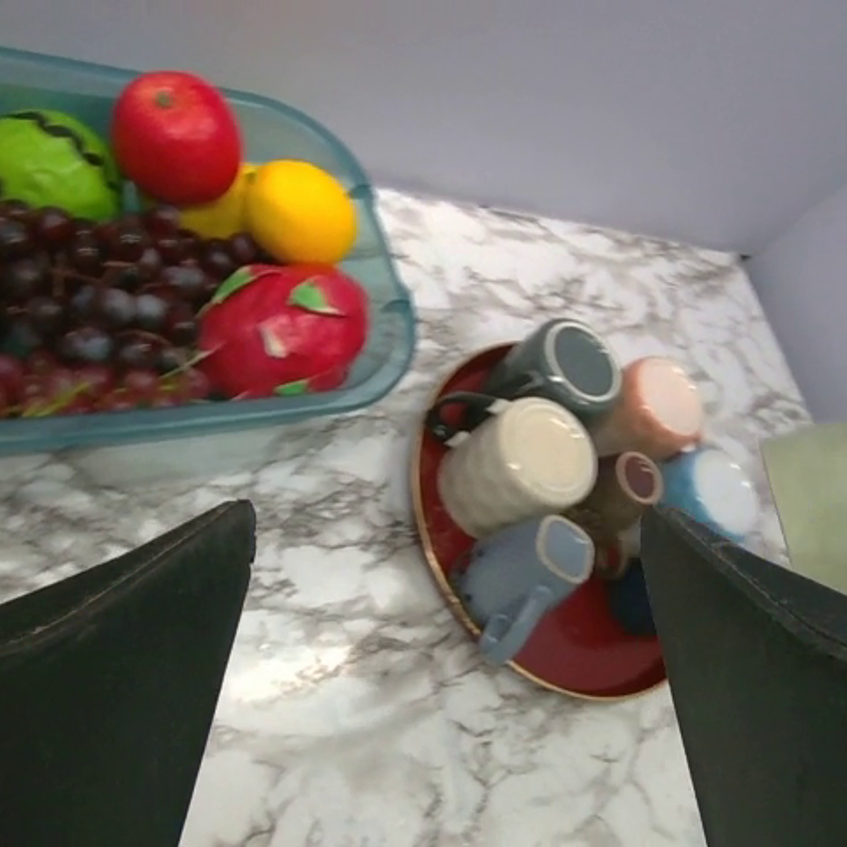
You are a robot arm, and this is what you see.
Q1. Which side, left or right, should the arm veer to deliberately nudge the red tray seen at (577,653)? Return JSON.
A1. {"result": "right"}

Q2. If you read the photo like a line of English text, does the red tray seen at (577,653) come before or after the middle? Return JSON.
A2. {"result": "after"}

